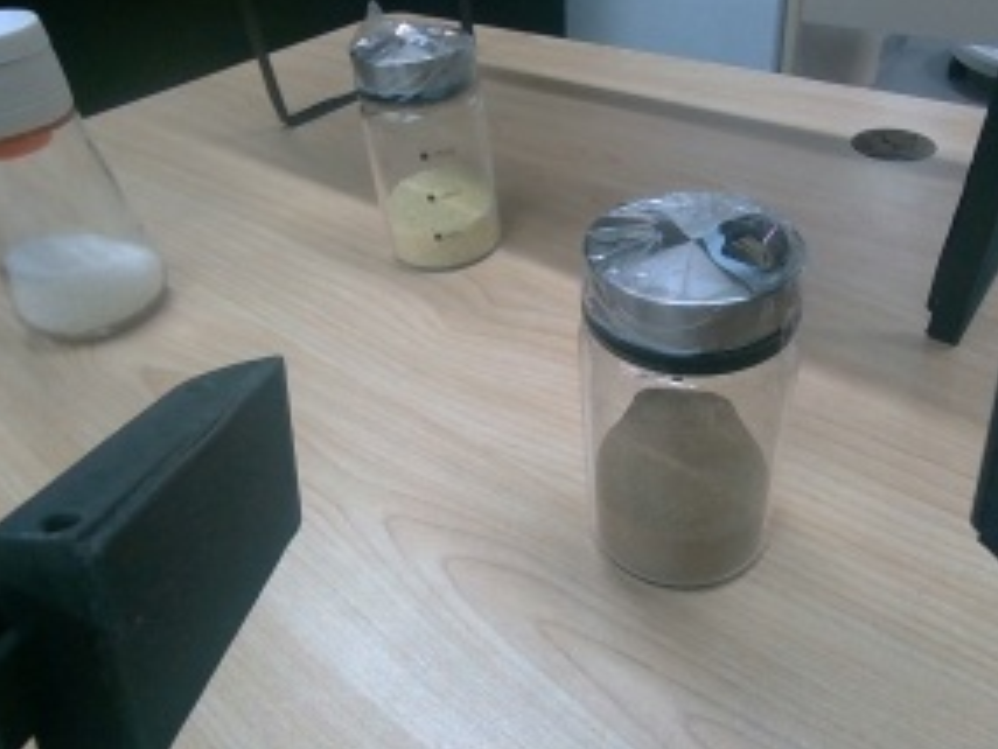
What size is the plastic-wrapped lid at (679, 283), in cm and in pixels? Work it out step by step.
True size ≈ 5.4 cm
Endpoints: (586, 283), (796, 283)
Apparent size = 796 - 586 = 210 px
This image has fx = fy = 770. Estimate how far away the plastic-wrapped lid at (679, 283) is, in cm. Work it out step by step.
Distance = focal length · true size / apparent size = 770 · 5.4 / 210 = 19.8 cm
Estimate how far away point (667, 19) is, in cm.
188.7
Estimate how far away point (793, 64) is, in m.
1.799
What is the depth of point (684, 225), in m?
0.215
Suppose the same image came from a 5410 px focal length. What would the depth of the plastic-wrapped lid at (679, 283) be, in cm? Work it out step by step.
Distance = focal length · true size / apparent size = 5410 · 5.4 / 210 = 139.1 cm
